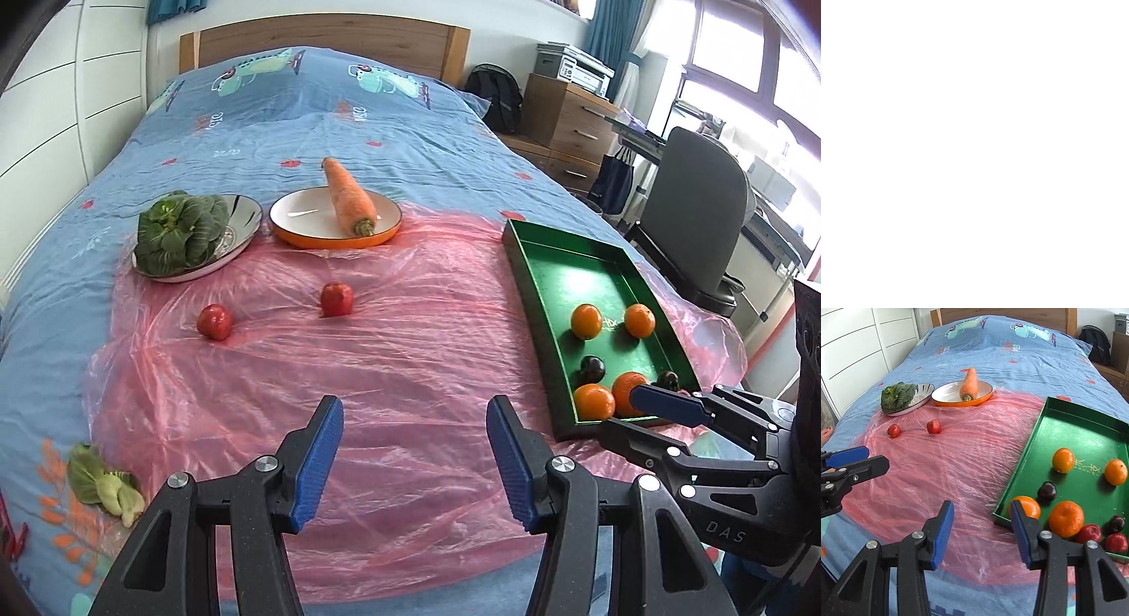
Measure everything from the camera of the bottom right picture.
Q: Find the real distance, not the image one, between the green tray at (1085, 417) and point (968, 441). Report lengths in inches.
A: Estimated: 10.9 inches.
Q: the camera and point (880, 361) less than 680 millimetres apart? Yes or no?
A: no
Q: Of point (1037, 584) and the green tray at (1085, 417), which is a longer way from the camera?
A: The green tray at (1085, 417) is further away.
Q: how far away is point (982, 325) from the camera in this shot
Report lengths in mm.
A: It's roughly 850 millimetres from the lens.
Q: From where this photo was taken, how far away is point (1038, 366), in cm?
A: I'd say 59.4 centimetres.
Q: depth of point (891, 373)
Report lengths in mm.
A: Estimated at 874 millimetres.
